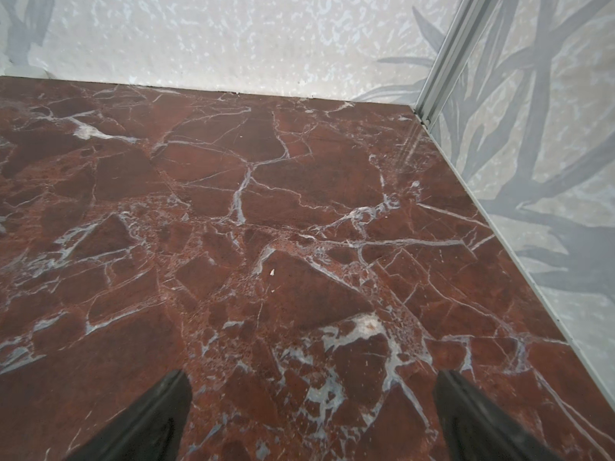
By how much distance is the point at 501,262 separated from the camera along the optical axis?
263 millimetres

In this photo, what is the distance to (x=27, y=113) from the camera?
291mm

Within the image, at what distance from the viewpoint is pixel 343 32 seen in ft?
1.260

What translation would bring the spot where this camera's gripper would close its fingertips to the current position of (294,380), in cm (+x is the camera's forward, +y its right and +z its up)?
(8.1, -1.1, -4.4)

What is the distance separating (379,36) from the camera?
1.294ft

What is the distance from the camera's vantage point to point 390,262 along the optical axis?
24.4 cm

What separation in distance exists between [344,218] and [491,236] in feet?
0.545

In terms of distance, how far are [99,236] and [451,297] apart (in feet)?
1.005

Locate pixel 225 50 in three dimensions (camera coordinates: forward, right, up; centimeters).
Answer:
(37.8, -11.8, 24.2)

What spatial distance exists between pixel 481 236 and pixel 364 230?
133mm

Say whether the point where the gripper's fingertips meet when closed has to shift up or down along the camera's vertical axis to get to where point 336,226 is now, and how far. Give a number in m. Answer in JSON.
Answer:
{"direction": "up", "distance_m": 0.055}

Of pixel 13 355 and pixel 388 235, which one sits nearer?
pixel 13 355

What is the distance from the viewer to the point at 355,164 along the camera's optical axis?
1.059ft

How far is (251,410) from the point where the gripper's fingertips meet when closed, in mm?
95

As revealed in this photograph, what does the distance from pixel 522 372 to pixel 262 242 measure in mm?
232

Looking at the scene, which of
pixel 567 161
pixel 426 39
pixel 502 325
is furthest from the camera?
pixel 426 39

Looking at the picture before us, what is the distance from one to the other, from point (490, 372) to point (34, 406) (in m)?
0.302

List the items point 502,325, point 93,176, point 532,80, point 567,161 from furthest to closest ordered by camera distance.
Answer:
point 532,80 > point 567,161 > point 93,176 > point 502,325

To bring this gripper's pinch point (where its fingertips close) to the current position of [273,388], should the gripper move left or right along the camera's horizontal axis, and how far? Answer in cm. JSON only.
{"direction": "left", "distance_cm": 2.4}

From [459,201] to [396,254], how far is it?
125 mm

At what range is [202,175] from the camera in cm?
27.4

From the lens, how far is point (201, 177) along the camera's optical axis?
0.273 meters

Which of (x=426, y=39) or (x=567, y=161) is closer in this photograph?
(x=567, y=161)

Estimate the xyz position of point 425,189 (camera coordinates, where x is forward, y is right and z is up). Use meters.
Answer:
(0.314, 0.143, 0.046)

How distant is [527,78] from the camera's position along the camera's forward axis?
1.046 feet

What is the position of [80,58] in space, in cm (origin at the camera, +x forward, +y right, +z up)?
(35.8, -30.9, 21.8)

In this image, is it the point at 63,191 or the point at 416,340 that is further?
the point at 63,191
